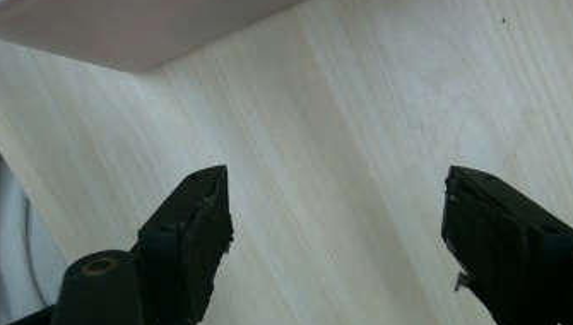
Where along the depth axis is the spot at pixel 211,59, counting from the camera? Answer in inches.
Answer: 8.5 inches
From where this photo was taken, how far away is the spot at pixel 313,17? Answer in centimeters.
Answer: 21.3 centimeters
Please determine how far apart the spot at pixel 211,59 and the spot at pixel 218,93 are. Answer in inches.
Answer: 0.8 inches
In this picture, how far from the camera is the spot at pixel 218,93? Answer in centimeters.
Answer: 21.7 centimeters
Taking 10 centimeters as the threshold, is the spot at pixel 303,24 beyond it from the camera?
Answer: yes
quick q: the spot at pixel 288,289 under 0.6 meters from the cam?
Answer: yes
